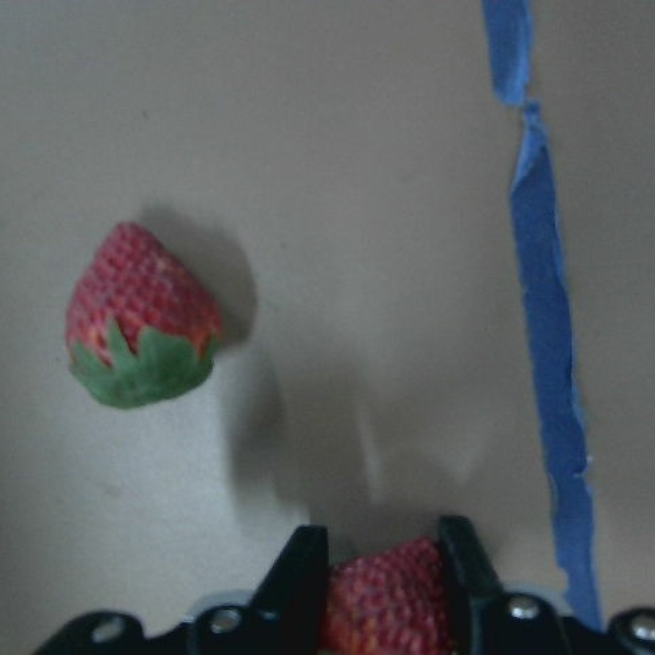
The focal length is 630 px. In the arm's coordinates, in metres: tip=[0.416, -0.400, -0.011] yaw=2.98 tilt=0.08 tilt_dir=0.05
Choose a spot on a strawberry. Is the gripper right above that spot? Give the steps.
Strawberry: pixel (142, 321)
Spot straight below the gripper: (376, 557)
Offset right in the image ≈ -0.043 m
Offset up in the image ≈ 0.065 m
Image right, in the arm's axes = (cos(yaw), sin(yaw)) = (cos(2.98), sin(2.98)) = (-0.987, 0.161)
Image up, in the arm's axes = (-sin(yaw), cos(yaw)) = (-0.161, -0.987)
Move = offset right × image right + offset up × image up = -0.043 × (-0.987, 0.161) + 0.065 × (-0.161, -0.987) = (0.032, -0.071) m
Target = tip + move = (0.416, -0.400) + (0.032, -0.071) = (0.448, -0.471) m
Length of the move = √(0.032² + (-0.071)²) = 0.078 m
Lined up (within 0.02 m)? 0.078 ≥ 0.02, so no
